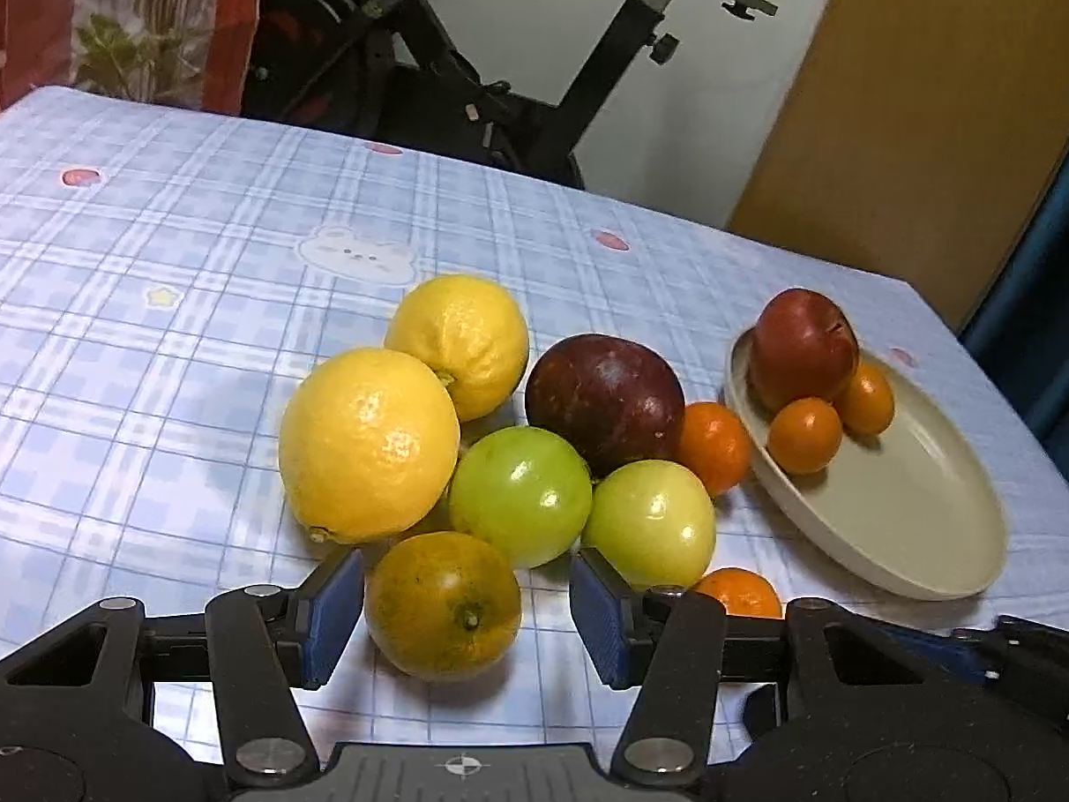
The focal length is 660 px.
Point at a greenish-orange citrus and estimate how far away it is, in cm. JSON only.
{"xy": [442, 604], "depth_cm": 16.3}
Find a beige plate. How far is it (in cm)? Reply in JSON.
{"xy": [915, 513], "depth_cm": 29.7}
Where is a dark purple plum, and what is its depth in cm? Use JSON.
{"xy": [605, 403], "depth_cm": 22.7}
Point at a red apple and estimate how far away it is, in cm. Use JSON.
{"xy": [802, 357], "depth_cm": 29.8}
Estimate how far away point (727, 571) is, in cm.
21.2
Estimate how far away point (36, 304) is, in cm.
25.4
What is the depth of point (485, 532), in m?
0.199
